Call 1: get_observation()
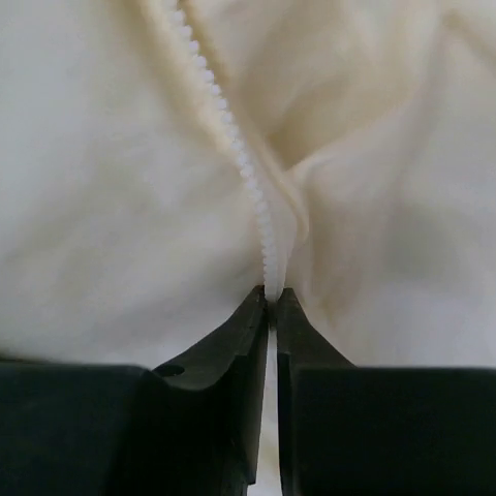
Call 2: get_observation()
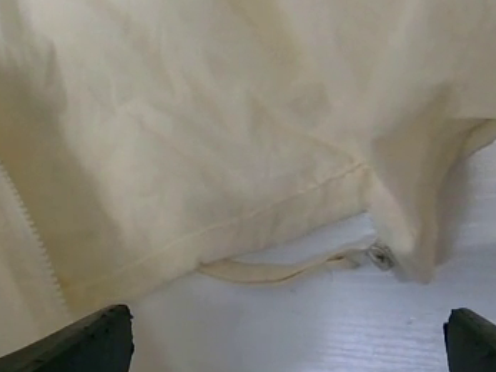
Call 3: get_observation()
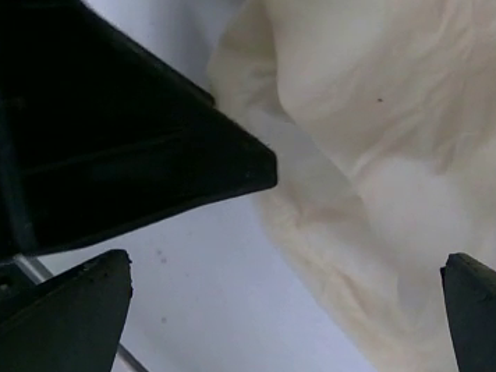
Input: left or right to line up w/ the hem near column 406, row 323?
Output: Should be right.
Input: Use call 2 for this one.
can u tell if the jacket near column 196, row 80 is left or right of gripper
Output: Easy: left.
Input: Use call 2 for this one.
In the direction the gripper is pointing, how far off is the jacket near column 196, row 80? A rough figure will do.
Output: Approximately 129mm.
